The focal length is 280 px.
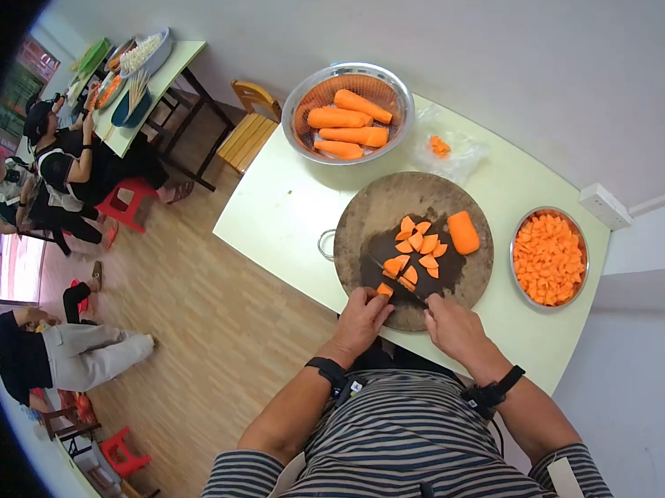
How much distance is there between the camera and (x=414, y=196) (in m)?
0.546

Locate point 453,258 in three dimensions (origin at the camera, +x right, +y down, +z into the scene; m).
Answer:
(0.244, 0.021, 0.517)

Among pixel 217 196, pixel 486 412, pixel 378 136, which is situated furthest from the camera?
pixel 217 196

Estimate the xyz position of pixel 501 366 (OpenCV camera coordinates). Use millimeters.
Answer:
(246, 181, 328)

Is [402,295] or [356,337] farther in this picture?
[402,295]

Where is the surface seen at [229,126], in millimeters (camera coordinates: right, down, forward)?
(-586, -649, 1316)

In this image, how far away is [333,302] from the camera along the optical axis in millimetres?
550

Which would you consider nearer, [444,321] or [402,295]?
[444,321]

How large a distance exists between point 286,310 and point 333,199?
2.597ft

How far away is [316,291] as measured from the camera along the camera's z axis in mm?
565

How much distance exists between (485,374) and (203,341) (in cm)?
141.5

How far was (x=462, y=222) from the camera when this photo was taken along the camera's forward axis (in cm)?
50.7

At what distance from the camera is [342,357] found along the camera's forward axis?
1.432ft

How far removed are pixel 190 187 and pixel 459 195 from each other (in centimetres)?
145.8

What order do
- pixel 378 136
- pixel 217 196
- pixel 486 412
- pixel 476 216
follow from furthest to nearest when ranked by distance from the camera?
pixel 217 196 → pixel 378 136 → pixel 476 216 → pixel 486 412

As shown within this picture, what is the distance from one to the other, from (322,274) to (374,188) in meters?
0.209

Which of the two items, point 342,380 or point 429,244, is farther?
point 429,244

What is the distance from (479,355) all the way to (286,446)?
0.306 meters

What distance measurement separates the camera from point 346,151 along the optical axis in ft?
1.913

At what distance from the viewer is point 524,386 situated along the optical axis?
28.8 centimetres

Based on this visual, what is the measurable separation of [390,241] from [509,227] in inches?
11.22

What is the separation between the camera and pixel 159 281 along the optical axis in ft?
4.694

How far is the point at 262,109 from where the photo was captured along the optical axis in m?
1.294
